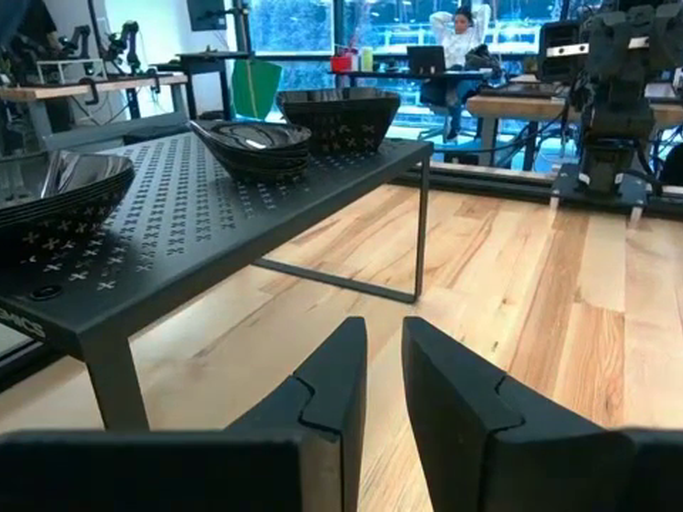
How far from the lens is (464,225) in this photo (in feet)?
2.052

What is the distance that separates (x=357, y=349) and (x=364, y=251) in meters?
0.469

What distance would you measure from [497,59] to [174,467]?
4.282 meters

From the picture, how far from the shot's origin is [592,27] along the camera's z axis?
0.483 m

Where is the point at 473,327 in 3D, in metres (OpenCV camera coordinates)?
(0.115, 0.063, 0.401)

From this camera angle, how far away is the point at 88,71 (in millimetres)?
3268

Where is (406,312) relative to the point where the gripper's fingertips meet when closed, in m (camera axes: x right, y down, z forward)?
(0.049, 0.032, 0.317)

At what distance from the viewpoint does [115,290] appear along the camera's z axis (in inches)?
6.20

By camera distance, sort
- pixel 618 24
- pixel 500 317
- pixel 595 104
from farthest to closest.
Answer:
pixel 595 104
pixel 618 24
pixel 500 317

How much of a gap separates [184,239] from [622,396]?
1.013ft

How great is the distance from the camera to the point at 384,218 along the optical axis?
2.153 feet

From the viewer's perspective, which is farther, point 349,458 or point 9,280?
point 9,280

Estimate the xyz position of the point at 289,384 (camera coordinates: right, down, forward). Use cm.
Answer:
(-0.8, 2.0, 7.1)

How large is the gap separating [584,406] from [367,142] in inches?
9.35

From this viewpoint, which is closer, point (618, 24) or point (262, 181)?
point (262, 181)

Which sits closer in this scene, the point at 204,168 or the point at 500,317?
the point at 204,168

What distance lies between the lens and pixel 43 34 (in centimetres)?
323.9

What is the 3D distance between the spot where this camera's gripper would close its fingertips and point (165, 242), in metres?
0.123

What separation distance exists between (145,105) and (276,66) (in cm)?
166.2

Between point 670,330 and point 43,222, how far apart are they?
1.493 feet

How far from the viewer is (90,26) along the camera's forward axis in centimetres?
344.4

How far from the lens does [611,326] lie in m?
0.395

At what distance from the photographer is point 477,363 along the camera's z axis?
0.079m

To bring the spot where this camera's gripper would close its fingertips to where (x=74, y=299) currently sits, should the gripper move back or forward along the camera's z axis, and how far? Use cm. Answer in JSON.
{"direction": "forward", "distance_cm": 4.4}

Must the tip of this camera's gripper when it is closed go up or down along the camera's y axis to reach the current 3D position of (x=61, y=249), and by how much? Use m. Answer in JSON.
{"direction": "up", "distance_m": 0.023}

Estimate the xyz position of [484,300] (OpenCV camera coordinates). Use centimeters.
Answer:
(13.7, 4.3, 44.1)

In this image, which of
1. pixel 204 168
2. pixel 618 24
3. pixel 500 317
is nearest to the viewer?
pixel 204 168
